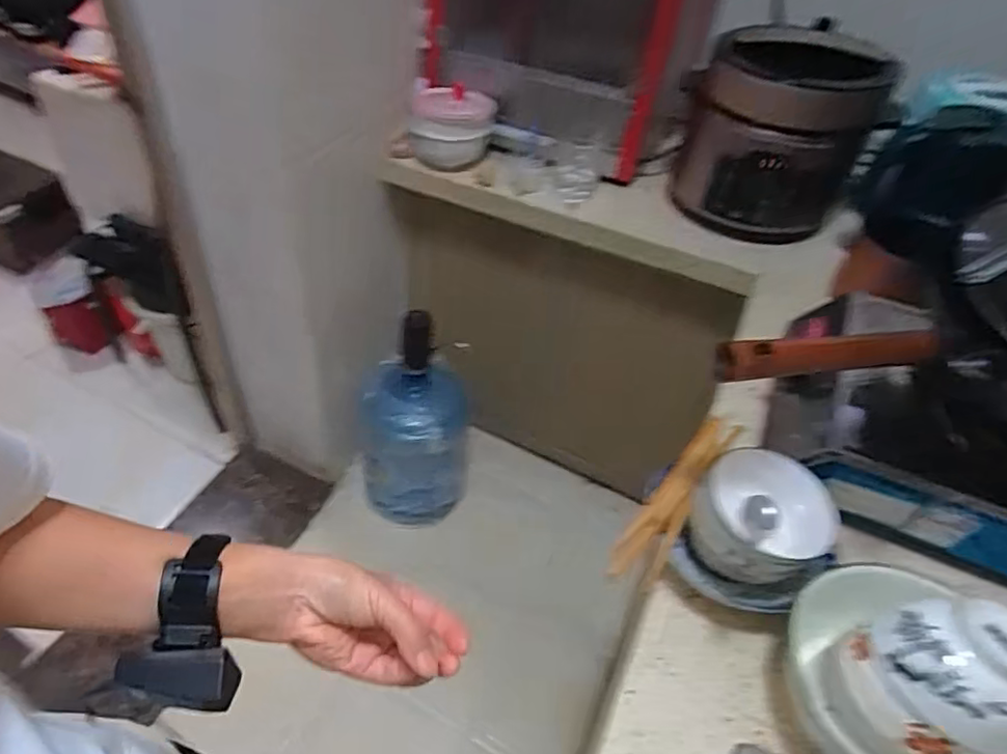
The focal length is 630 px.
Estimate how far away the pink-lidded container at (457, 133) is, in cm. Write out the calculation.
Edge pixels: (407, 128), (493, 128)
Actual span ≈ 16.4 cm
Span in pixels = 493 - 407 = 86 px
Depth = focal length · actual span / span in pixels = 630 · 16.4 / 86 = 120.1 cm
